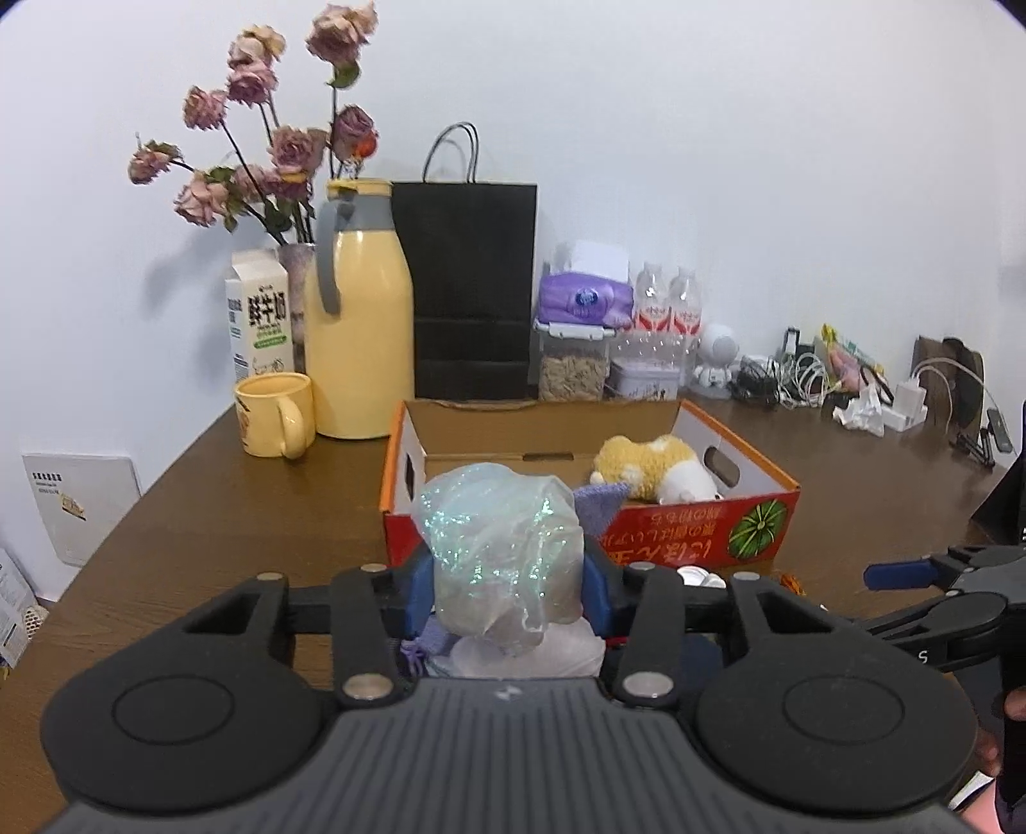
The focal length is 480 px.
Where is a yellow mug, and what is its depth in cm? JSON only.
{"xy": [272, 403], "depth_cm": 48.0}
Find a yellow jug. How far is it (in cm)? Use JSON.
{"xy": [358, 302], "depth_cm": 50.4}
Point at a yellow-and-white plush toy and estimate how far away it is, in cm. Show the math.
Pixel: (664, 470)
Opposite edges: (593, 471), (705, 468)
Size in pixels = √((705 - 593)² + (471 - 468)²) = 112 px
Real size ≈ 10.7 cm
Distance from the camera = focal length · real size / size in pixels = 480 · 10.7 / 112 = 45.9 cm
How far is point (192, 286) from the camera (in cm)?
68.8
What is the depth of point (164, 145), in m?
0.446
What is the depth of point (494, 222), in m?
0.625
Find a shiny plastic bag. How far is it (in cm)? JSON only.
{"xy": [504, 534], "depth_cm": 13.1}
